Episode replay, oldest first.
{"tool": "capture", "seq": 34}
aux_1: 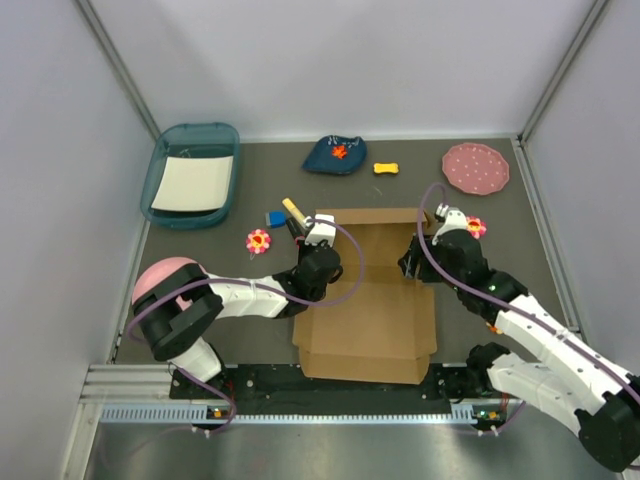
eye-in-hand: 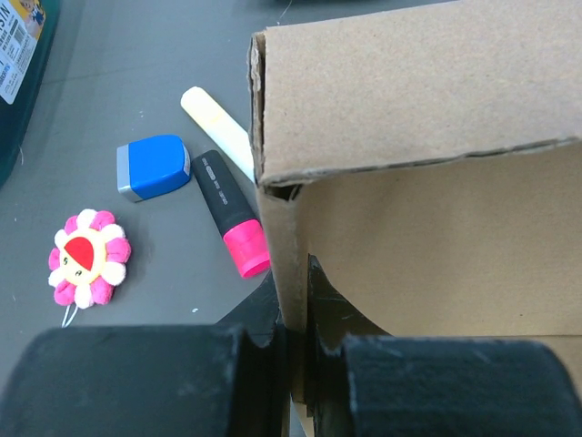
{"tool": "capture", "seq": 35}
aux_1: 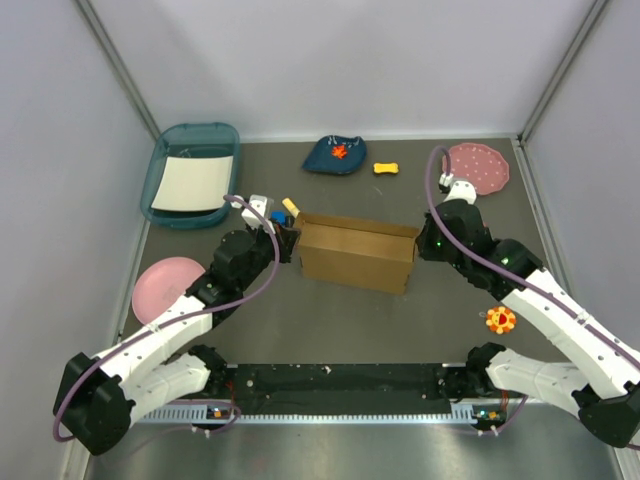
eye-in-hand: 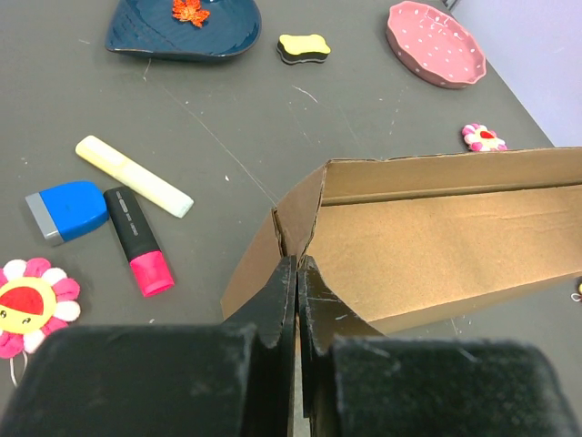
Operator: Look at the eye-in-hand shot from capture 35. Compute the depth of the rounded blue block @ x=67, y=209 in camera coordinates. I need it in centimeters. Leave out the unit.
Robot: 29.1
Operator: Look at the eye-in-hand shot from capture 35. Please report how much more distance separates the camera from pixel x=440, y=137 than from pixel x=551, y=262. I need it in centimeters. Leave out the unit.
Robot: 31.6
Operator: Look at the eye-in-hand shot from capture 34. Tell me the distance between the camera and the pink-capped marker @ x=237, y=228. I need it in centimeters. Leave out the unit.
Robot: 23.9
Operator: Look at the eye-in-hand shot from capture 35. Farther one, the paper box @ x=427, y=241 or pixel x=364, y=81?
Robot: pixel x=364, y=81
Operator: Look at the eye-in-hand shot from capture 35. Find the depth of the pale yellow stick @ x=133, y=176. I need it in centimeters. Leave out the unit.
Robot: 33.1
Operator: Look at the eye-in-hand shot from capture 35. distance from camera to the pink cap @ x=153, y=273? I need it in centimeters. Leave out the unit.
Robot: 29.5
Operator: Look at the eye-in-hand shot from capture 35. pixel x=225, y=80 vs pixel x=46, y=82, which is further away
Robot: pixel x=225, y=80
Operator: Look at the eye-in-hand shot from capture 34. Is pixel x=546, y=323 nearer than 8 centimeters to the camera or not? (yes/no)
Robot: no
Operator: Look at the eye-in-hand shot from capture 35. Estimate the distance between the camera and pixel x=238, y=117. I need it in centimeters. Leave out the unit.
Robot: 41.9
